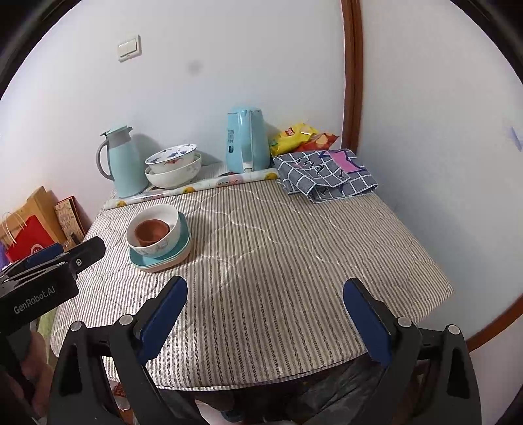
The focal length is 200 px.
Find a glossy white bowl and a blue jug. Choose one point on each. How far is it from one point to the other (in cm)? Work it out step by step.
Glossy white bowl: pixel (162, 164), depth ≈ 51.4 cm
Blue jug: pixel (247, 154), depth ≈ 53.8 cm
Difference in the image plane ≈ 25.1 cm
Depth difference = 53.8 - 51.4 = 2.4 cm
Distance = sqrt(difference in the image plane^2 + depth difference^2) = sqrt(25.1^2 + 2.4^2) = 25.2 cm
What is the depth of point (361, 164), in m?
0.563
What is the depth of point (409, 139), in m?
0.456
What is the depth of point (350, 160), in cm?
56.6
